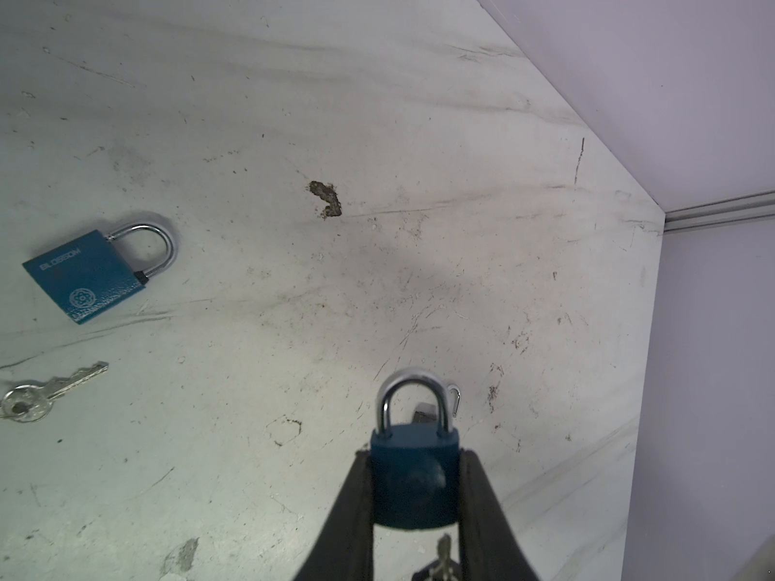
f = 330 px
Which one's further back, the key at x=30, y=396 or the small dark padlock at x=414, y=451?

key

How broad is the small dark padlock at x=414, y=451 in cm? Round it.

2

